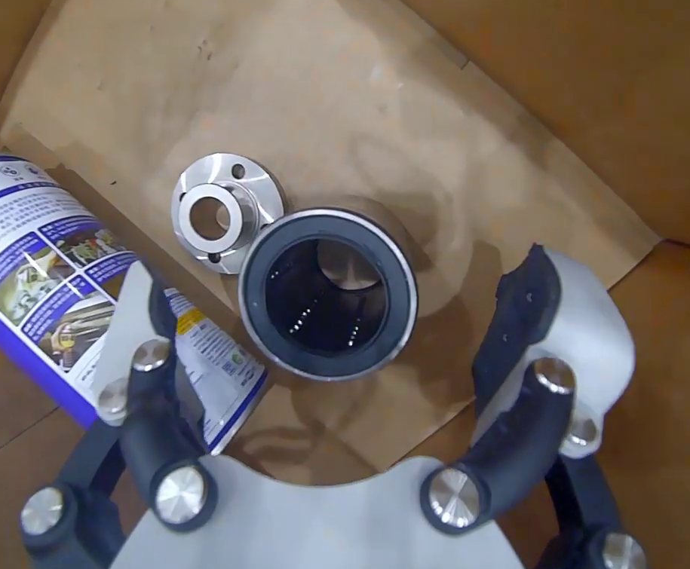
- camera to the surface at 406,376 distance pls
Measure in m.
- Around 0.180m.
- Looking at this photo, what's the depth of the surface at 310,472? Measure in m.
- Around 0.203m.
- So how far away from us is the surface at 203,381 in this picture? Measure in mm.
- Around 137mm.
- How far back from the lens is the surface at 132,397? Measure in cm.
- Around 7.5cm.
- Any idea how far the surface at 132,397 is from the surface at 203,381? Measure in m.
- Around 0.064m.
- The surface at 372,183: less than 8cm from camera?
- No.
